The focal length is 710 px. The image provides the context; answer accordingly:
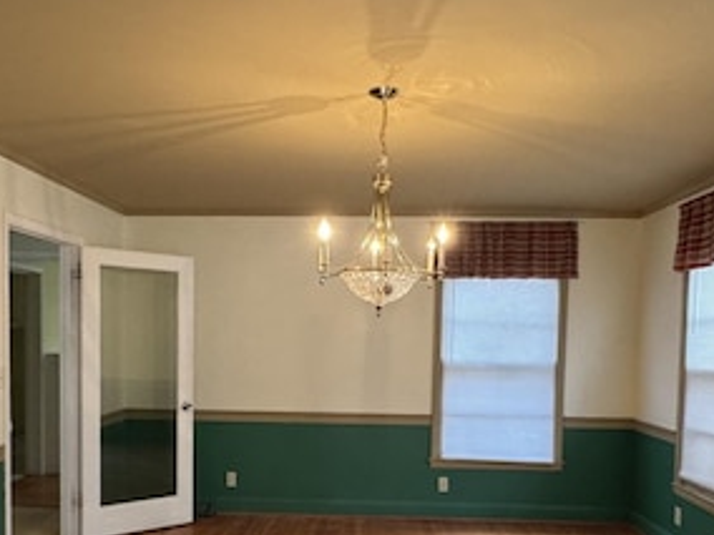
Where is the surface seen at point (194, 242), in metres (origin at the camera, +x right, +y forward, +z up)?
(-1.28, 5.64, 0.16)

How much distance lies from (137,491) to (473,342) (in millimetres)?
2749

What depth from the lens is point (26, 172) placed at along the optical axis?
4074 mm

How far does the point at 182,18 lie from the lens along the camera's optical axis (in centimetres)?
233

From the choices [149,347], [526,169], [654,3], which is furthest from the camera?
[149,347]

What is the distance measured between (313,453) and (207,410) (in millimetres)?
907

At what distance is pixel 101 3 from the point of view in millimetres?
2247

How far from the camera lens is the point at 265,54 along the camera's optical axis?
2585 mm

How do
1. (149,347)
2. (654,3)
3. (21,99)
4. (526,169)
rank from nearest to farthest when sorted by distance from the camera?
(654,3), (21,99), (526,169), (149,347)

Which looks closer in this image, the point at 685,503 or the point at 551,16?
the point at 551,16

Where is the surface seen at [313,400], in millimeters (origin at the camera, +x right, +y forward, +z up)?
(-351, 5479, -1078)

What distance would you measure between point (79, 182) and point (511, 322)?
3.24 meters

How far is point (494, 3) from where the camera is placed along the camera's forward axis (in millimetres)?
2216

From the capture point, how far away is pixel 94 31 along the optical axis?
95.7 inches

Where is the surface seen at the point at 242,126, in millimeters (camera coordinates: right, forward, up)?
(-541, 3446, 630)

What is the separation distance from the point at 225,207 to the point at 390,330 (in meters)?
1.58

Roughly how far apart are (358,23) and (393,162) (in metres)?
1.76

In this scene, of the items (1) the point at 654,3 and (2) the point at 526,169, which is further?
(2) the point at 526,169

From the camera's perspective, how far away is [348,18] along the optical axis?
2.31 meters

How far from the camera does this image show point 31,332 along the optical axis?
6773 millimetres

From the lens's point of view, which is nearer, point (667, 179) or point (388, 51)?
point (388, 51)

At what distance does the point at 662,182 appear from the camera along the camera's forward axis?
454 centimetres

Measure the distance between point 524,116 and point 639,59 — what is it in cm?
69
